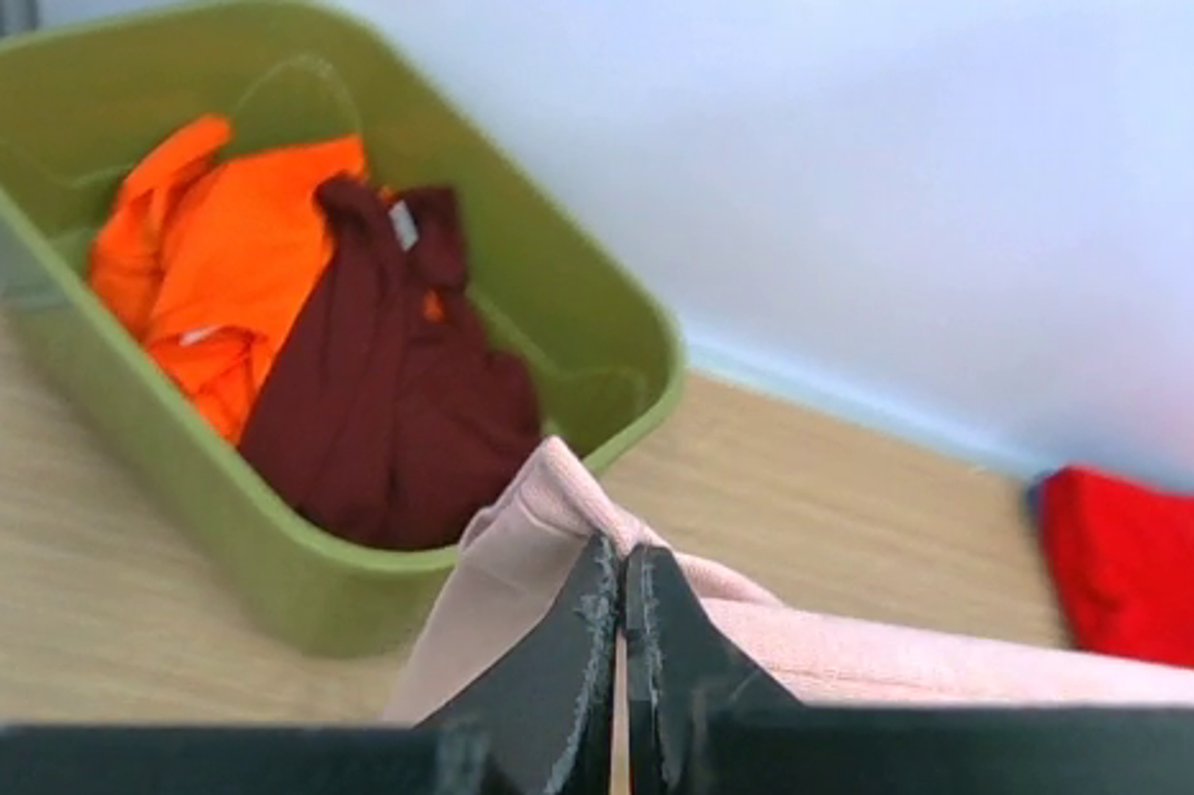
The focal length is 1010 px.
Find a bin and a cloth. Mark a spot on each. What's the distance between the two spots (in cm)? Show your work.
Bin: pixel (49, 113), depth ~ 57.0 cm
Cloth: pixel (389, 423), depth ~ 59.4 cm
Offset in the image plane ~ 26.1 cm
Depth offset = 59.4 - 57.0 = 2.4 cm
Total distance = sqrt(offset in the image plane**2 + depth offset**2) = sqrt(26.1**2 + 2.4**2) = 26.2 cm
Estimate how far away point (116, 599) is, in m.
0.554
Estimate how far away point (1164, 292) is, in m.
0.782
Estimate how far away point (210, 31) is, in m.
0.616
